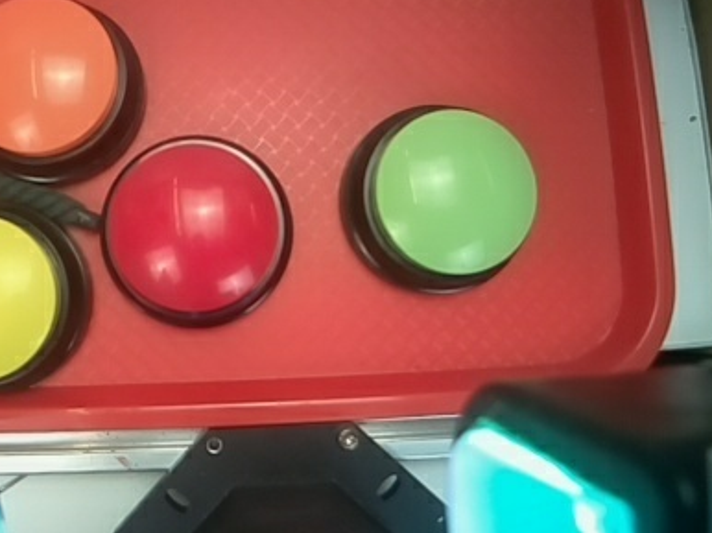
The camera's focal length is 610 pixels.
In terms of depth, which comes first from the camera: the red button @ (196, 225) or the point at (498, 284)? Reply in plain English. If it isn't there, say not visible.
Answer: From the camera's viewpoint, the closer of the red button @ (196, 225) and the point at (498, 284) is the red button @ (196, 225).
Let me check the distance from the orange button @ (41, 82) to the point at (181, 441). A rough figure will do. Reply in plain English. If it isn't there, say not visible.
Answer: The 3D distance between the orange button @ (41, 82) and the point at (181, 441) comes to 17 cm.
Find a green button. Give the pixel, then the depth in cm. If it isn't there, say not visible.
Answer: (447, 196), 27 cm
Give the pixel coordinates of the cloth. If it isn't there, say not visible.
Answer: not visible
